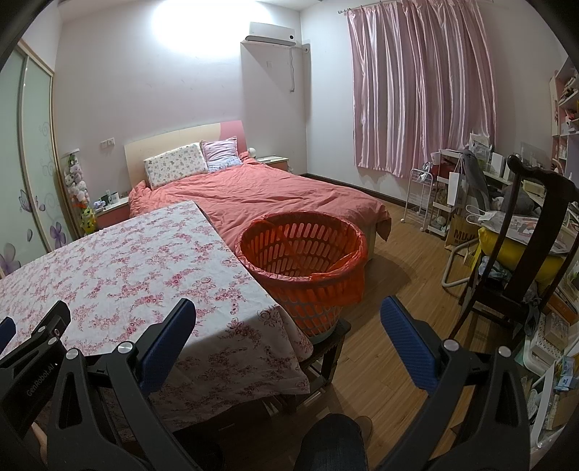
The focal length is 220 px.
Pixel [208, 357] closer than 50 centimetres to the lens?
Yes

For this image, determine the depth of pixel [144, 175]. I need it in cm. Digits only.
196.8

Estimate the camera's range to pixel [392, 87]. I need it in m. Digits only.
1.837

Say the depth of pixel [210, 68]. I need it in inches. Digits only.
79.3

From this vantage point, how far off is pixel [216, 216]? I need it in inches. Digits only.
47.3

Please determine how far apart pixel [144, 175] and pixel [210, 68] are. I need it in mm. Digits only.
1492

